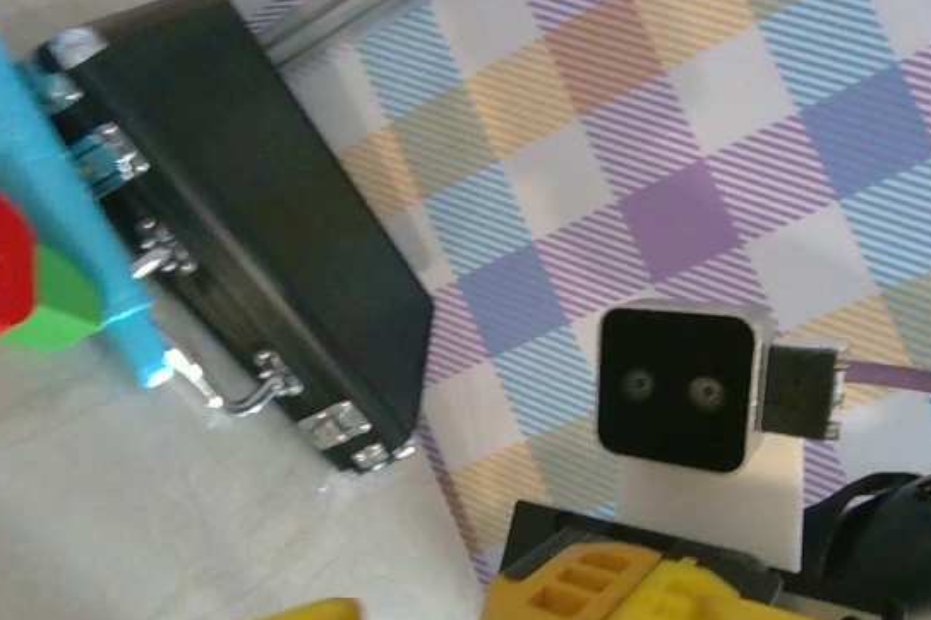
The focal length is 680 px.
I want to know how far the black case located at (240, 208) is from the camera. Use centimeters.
37.5 cm

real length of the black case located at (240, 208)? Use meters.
0.294 m

